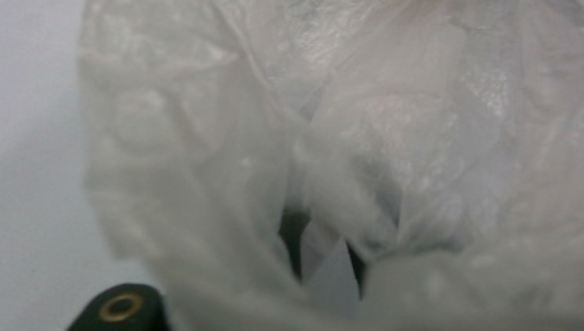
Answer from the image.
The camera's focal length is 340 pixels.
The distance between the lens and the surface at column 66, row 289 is 8.1 centimeters.
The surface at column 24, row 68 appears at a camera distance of 13.4 centimeters.
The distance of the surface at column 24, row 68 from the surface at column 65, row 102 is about 4.6 centimeters.
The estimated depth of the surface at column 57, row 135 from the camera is 10.2 centimeters.
